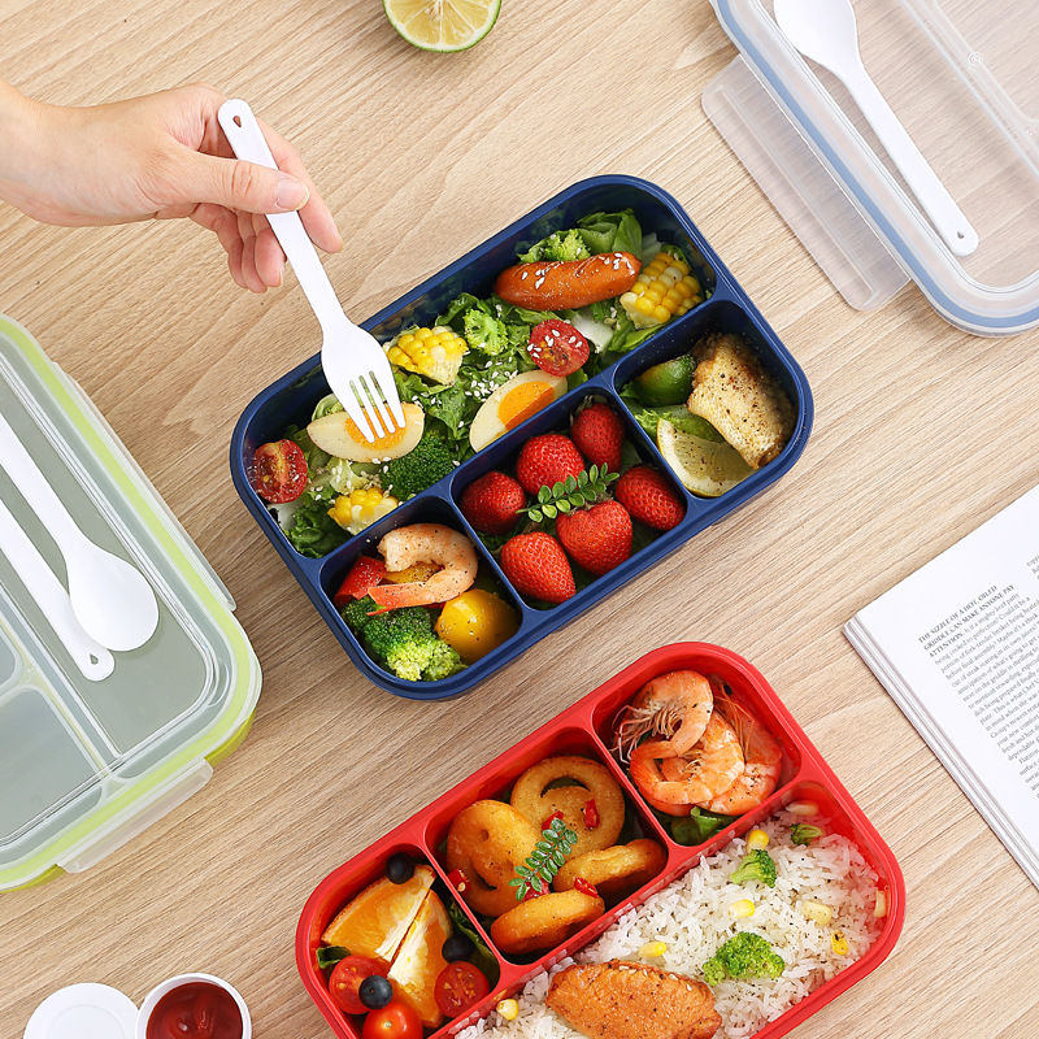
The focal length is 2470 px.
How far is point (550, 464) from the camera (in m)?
1.178
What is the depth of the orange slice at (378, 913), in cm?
114.4
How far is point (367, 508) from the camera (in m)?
1.178
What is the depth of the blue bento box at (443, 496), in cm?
117.6
